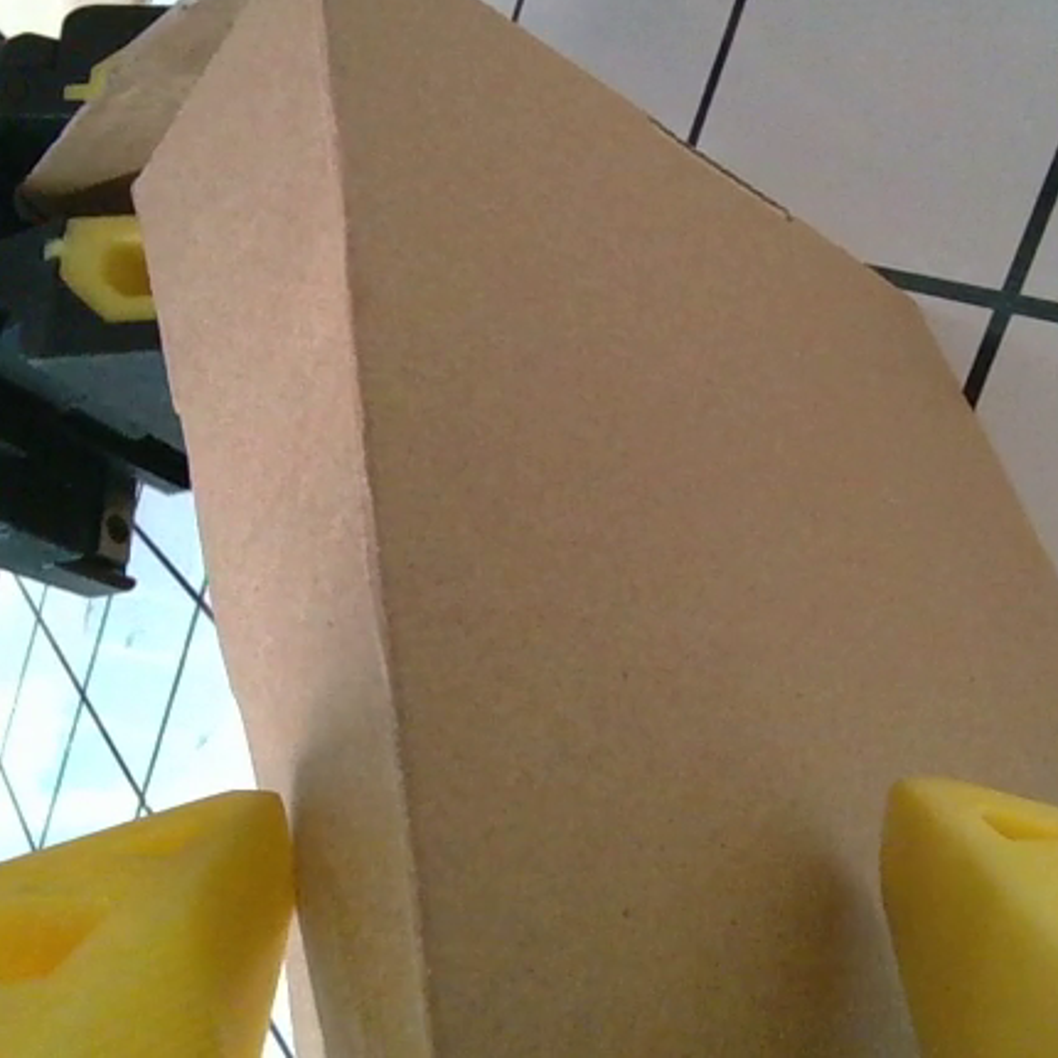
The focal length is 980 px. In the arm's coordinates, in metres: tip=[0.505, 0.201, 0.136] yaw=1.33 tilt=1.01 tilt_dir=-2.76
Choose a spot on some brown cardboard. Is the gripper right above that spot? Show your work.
Brown cardboard: at (621, 542)
Spot straight below the gripper: (584, 836)
Gap right in the image ≈ 0.004 m
Gap up in the image ≈ 0.029 m
Image right, in the arm's axes = (cos(yaw), sin(yaw)) = (cos(1.33), sin(1.33)) = (0.238, 0.971)
Image up, in the arm's axes = (-sin(yaw), cos(yaw)) = (-0.971, 0.238)
Move = gap right · image right + gap up · image up = 0.004 · (0.238, 0.971) + 0.029 · (-0.971, 0.238) = (-0.027, 0.011) m
Goal = tip + move = (0.505, 0.201) + (-0.027, 0.011) = (0.478, 0.212) m
Distance to move = √((-0.027)² + 0.011²) = 0.029 m
Lined up (within 0.02 m)? 0.029 ≥ 0.02, so no
